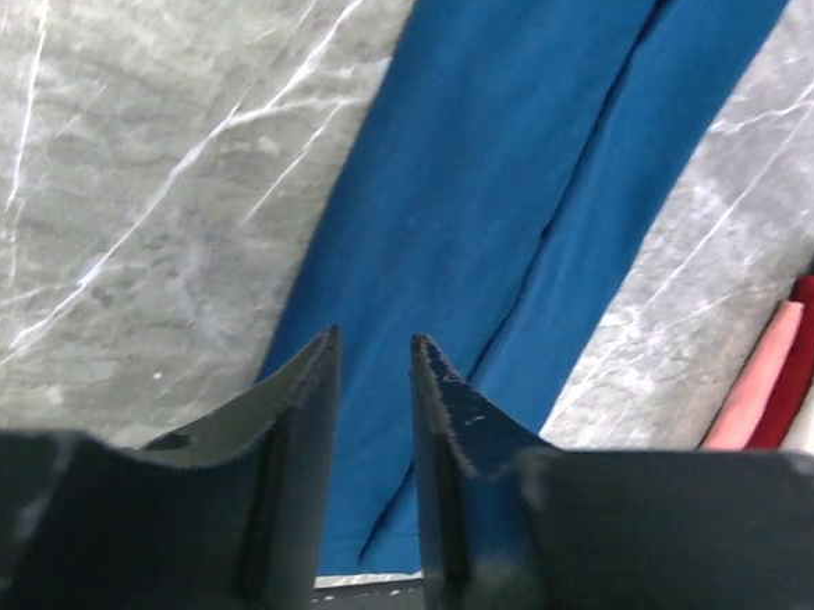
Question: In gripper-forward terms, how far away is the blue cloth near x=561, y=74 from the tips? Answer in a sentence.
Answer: The fingertips would draw even with the blue cloth near x=561, y=74 after a forward move of 6.0 inches.

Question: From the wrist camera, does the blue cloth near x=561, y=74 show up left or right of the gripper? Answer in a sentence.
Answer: To reach the blue cloth near x=561, y=74, the hand has to go right.

